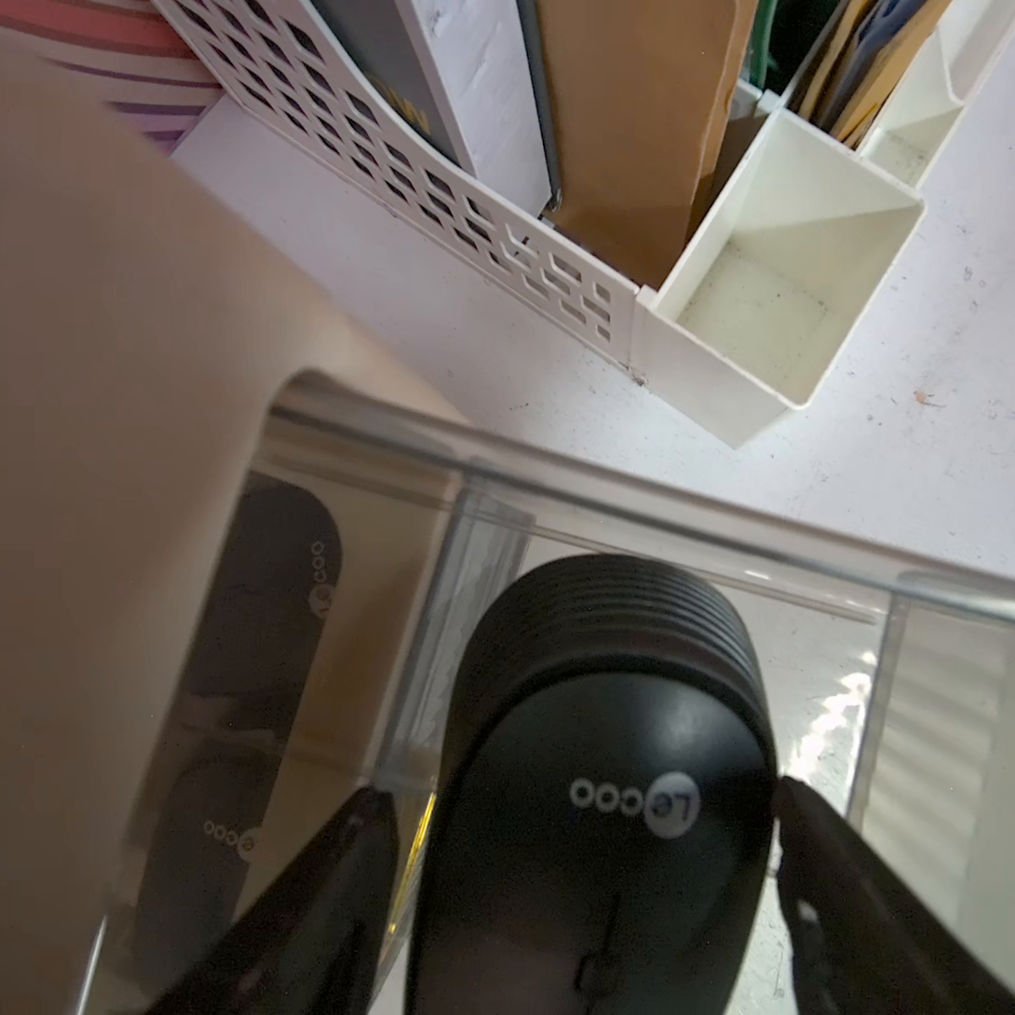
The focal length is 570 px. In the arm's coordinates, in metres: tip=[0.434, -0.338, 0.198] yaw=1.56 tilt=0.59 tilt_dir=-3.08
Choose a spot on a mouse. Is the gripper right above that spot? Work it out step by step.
Mouse: at (608, 666)
Going straight down, the gripper lands at: (578, 820)
Error right in the image ≈ 0.006 m
Error up in the image ≈ 0.025 m
Image right, in the arm's axes = (cos(yaw), sin(yaw)) = (cos(1.56), sin(1.56)) = (0.011, 1.000)
Image up, in the arm's axes = (-sin(yaw), cos(yaw)) = (-1.000, 0.011)
Move = error right × image right + error up × image up = 0.006 × (0.011, 1.000) + 0.025 × (-1.000, 0.011) = (-0.025, 0.006) m
New position = tip + move = (0.434, -0.338) + (-0.025, 0.006) = (0.409, -0.332) m
Distance to move = √((-0.025)² + 0.006²) = 0.026 m
Lined up (within 0.02 m)? 0.026 ≥ 0.02, so no
